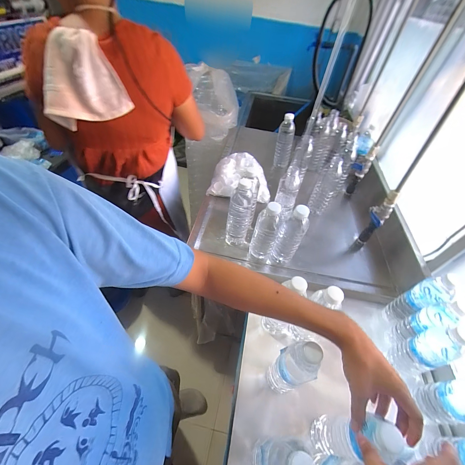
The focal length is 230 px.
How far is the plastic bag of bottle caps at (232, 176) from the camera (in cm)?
86.1
